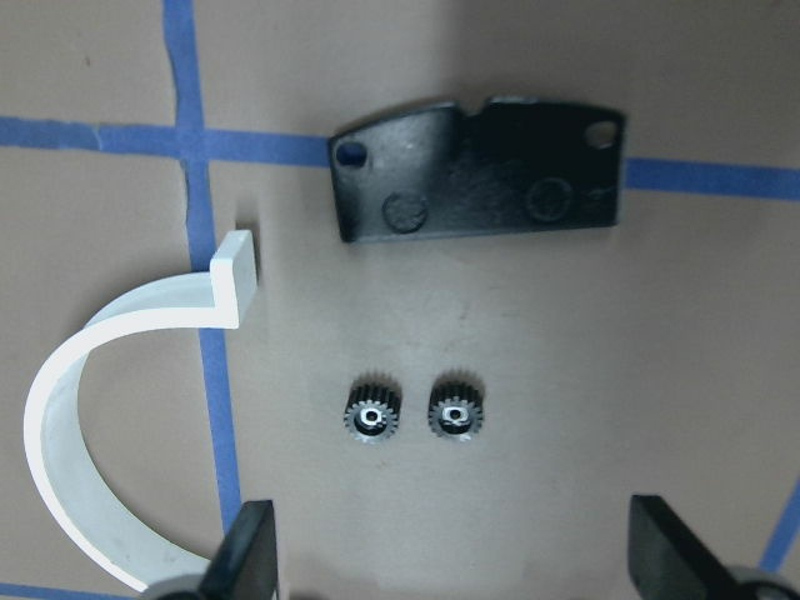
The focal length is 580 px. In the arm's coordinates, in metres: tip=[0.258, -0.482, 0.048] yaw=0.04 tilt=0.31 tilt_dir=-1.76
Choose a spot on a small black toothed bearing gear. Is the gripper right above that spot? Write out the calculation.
Small black toothed bearing gear: at (373, 405)
Spot straight below the gripper: (448, 385)
Error right in the image ≈ -0.028 m
Error up in the image ≈ -0.006 m
Image right, in the arm's axes = (cos(yaw), sin(yaw)) = (cos(0.04), sin(0.04)) = (0.999, 0.040)
Image up, in the arm's axes = (-sin(yaw), cos(yaw)) = (-0.040, 0.999)
Move = error right * image right + error up * image up = -0.028 * (0.999, 0.040) + (-0.006) * (-0.040, 0.999) = (-0.028, -0.007) m
New position = tip + move = (0.258, -0.482) + (-0.028, -0.007) = (0.230, -0.489) m
Length of the move = sqrt((-0.028)^2 + (-0.007)^2) = 0.029 m
Lined up (within 0.02 m)? 0.029 >= 0.02, so no
